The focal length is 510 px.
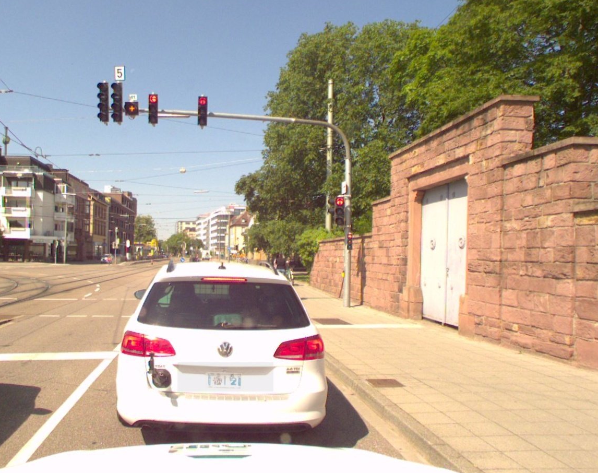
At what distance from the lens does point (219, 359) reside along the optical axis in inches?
142

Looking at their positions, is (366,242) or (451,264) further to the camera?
(366,242)

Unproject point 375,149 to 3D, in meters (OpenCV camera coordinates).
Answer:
(2.87, -3.44, 21.52)

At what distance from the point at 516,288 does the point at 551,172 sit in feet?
5.71

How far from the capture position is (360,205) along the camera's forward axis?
22194mm

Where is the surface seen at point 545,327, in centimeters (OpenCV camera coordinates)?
(322, 122, 760)

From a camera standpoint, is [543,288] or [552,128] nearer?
[543,288]

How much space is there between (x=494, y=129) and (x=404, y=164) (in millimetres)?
3801

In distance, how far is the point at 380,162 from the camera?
71.4 feet

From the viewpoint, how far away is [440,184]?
37.2 feet

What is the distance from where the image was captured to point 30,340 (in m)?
8.11

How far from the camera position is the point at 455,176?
1033 cm

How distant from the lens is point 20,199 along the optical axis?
64.9m

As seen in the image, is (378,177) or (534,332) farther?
(378,177)

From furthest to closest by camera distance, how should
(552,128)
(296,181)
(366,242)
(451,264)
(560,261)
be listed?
(296,181) → (552,128) → (366,242) → (451,264) → (560,261)

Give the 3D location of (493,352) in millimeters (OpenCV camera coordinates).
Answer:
(2678, 1638, 7860)

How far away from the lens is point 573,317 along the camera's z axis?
23.5ft

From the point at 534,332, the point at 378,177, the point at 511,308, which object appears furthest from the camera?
the point at 378,177

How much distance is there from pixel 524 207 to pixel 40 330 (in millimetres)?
8576

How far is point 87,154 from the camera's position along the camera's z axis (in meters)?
19.8

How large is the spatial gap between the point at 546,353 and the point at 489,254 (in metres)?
1.86

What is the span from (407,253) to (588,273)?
219 inches

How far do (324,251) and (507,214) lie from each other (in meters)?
12.3
